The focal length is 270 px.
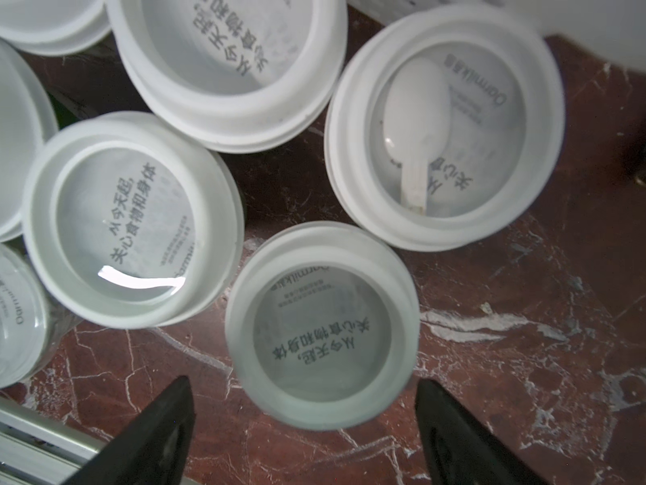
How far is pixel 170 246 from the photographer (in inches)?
3.73

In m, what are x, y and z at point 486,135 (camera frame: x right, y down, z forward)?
(0.054, -0.033, 0.095)

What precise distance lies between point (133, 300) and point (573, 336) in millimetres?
247

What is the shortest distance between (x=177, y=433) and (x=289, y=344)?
0.143ft

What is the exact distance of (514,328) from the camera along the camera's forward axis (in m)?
0.184

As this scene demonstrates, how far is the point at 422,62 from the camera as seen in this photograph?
83 millimetres

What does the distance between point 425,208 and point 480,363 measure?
14.3cm

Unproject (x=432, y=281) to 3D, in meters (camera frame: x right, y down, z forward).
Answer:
(0.067, 0.022, 0.176)

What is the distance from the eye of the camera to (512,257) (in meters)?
0.176

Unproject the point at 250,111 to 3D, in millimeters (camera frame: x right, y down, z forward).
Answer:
(-21, -35, 76)

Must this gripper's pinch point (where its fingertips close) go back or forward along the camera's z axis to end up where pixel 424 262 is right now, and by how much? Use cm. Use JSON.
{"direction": "forward", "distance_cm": 7.7}

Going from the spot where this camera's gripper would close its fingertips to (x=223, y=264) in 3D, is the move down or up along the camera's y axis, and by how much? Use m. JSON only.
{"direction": "up", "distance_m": 0.042}

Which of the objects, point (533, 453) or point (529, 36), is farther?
point (533, 453)

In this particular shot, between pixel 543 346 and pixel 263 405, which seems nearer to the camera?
pixel 263 405

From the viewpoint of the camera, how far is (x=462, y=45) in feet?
0.279

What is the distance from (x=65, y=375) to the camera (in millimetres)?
175

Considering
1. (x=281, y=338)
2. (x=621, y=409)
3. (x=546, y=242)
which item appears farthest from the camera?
(x=621, y=409)

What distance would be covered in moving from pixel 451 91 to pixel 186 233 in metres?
0.099

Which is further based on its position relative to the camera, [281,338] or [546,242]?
[546,242]

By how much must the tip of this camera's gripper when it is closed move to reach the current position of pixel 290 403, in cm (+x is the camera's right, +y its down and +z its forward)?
(-0.5, 0.4, 0.2)

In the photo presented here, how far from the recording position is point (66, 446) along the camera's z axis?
0.600 ft

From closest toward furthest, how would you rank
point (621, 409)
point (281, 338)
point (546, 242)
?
point (281, 338)
point (546, 242)
point (621, 409)

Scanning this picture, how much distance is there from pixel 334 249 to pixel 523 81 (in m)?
0.074

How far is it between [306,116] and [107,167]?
0.229 feet

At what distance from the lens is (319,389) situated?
0.102m

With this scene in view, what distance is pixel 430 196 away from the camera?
0.094 meters

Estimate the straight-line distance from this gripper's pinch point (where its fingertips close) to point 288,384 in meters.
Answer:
0.008
